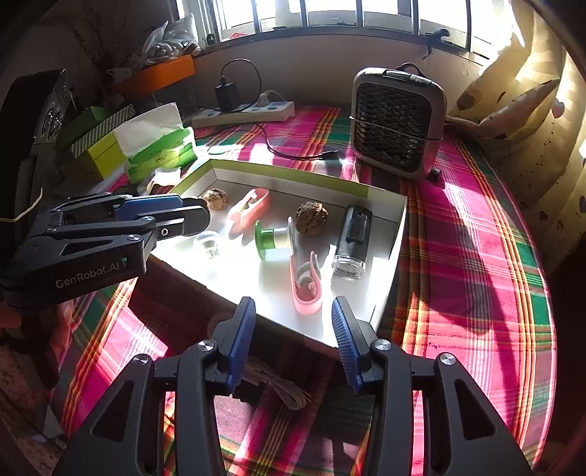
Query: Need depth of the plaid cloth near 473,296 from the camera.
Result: Around 14.9 cm.
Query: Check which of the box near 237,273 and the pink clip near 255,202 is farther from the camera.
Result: The farther one is the pink clip.
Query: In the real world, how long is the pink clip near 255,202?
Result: I'd guess 4.6 cm.
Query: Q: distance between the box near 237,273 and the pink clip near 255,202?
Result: About 7.8 cm apart.
